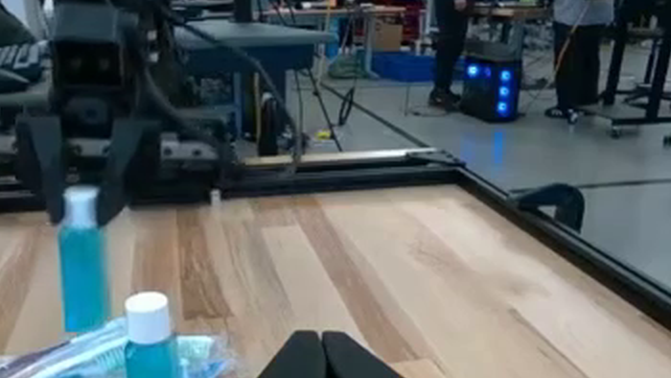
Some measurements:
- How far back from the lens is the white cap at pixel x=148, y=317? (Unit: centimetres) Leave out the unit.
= 31.1
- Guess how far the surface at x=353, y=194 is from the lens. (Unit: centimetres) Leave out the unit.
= 78.8
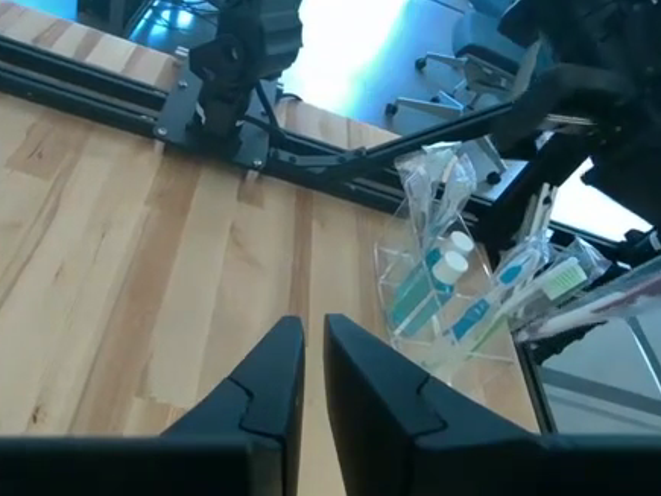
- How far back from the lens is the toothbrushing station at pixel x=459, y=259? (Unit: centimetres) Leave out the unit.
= 43.9
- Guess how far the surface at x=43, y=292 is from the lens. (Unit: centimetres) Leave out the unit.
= 36.0
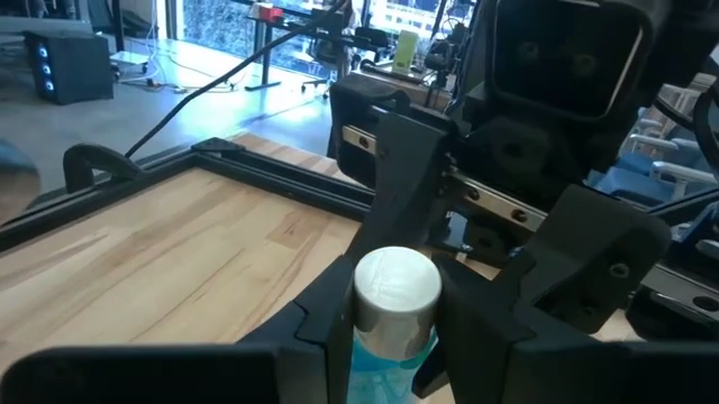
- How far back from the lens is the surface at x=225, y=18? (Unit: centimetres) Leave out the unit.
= 457.7
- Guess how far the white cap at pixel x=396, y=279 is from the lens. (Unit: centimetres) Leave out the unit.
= 9.2
